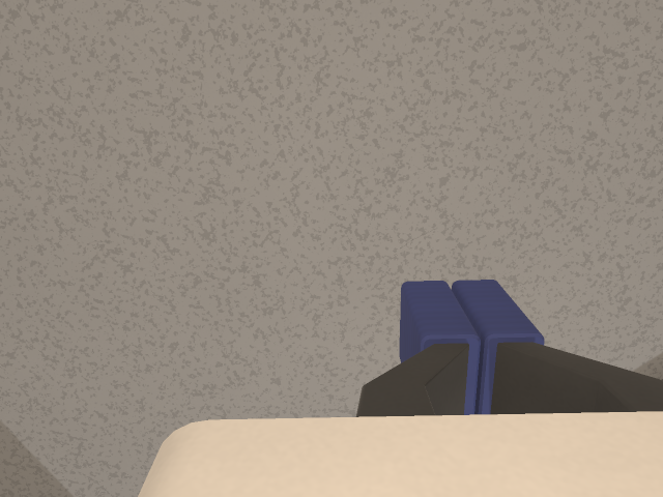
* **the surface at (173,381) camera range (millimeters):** 250
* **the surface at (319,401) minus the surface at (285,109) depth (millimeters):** 44
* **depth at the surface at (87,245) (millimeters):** 228
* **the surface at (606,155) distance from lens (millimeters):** 220
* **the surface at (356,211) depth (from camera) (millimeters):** 225
